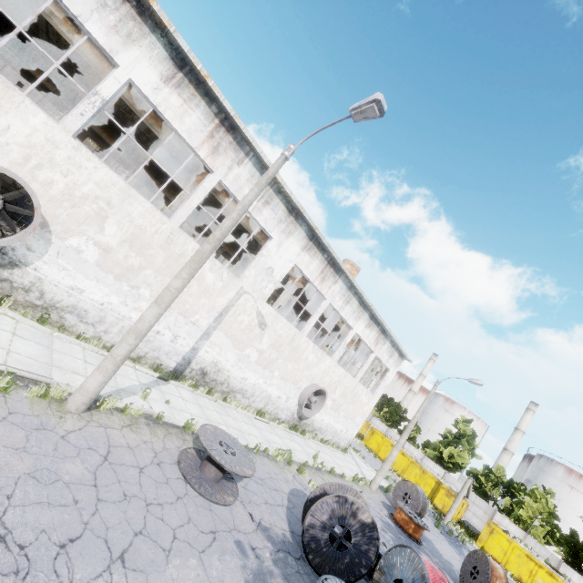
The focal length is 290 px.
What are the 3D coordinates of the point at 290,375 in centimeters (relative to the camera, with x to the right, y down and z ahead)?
(-8, 523, 1809)

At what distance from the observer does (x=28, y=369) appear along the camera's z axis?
7.24m

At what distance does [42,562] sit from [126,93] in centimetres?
1419

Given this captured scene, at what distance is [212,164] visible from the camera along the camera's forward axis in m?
11.6

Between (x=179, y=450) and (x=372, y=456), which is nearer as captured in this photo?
(x=179, y=450)

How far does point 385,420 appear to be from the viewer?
46094mm

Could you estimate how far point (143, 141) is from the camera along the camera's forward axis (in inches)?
872

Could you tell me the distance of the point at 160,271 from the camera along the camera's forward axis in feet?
38.1

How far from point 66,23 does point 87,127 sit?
15.5m

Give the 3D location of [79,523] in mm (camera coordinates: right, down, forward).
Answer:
(-3445, 3772, 4742)

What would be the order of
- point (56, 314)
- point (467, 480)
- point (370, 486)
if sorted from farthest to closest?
point (467, 480)
point (370, 486)
point (56, 314)

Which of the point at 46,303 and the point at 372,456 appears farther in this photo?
the point at 372,456

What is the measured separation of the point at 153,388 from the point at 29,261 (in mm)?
5806

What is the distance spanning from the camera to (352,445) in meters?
31.2

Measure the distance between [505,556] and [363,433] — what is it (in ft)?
62.1

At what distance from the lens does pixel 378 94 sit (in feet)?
22.5

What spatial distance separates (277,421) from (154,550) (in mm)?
13541

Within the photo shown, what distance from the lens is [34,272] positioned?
930cm

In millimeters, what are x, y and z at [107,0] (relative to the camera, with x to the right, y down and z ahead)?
(-5318, -8432, 8445)

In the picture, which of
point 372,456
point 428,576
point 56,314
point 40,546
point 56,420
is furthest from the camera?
point 372,456

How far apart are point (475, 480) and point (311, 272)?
137 ft

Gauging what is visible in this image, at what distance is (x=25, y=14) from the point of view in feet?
52.3

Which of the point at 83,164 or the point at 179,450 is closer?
the point at 179,450
